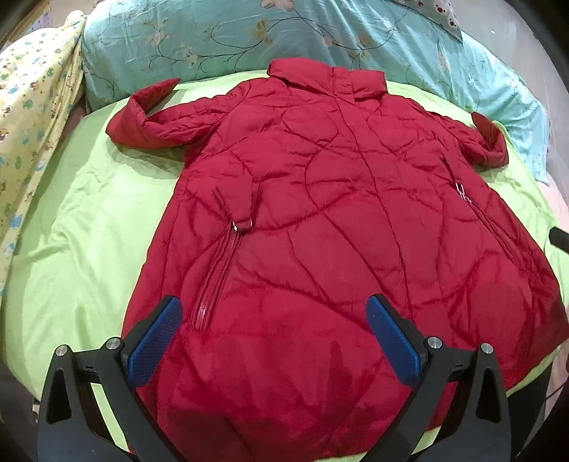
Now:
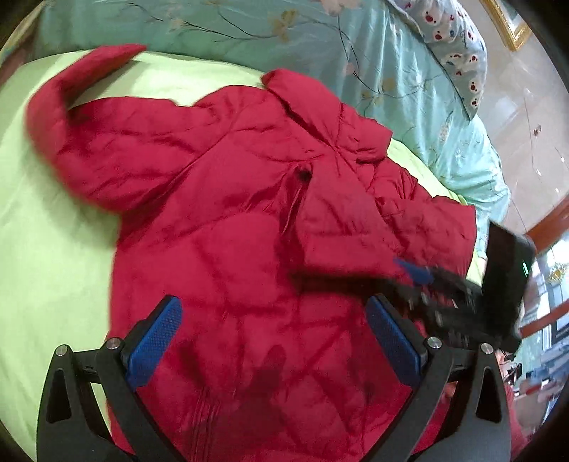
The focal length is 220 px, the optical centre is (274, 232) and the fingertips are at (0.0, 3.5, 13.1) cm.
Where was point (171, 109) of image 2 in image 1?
[205, 99]
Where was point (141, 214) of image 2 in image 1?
[197, 145]
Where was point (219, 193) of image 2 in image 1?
[242, 127]
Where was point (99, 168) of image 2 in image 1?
[168, 127]
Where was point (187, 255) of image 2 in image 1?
[225, 157]
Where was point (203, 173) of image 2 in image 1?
[230, 120]
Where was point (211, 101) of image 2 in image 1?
[232, 90]
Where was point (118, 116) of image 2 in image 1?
[175, 113]
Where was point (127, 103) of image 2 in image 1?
[179, 106]
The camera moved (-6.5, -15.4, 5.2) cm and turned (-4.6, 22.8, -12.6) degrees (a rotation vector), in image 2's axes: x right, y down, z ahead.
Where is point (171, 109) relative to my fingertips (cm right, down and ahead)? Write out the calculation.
Same point in image 1: (205, 99)
Lens distortion: too large to triangulate
Estimated depth: about 18.0 cm
Right of the camera: about -10.5 cm
Down from the camera: about -12.5 cm
From the fingertips = (right, down, depth) - fingertips = (-10.5, -12.5, 18.0) - (0.0, 3.5, 13.1) = (-10.5, -16.0, 4.9) cm
Would the fingertips close on that exact spot? no
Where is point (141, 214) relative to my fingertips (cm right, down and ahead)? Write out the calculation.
Same point in image 1: (197, 145)
Lens distortion: too large to triangulate
Estimated depth: about 15.5 cm
Right of the camera: about -10.8 cm
Down from the camera: about -1.5 cm
From the fingertips = (right, down, depth) - fingertips = (-10.8, -1.5, 15.5) - (0.0, 3.5, 13.1) = (-10.8, -5.0, 2.4) cm
Would the fingertips close on that exact spot? no
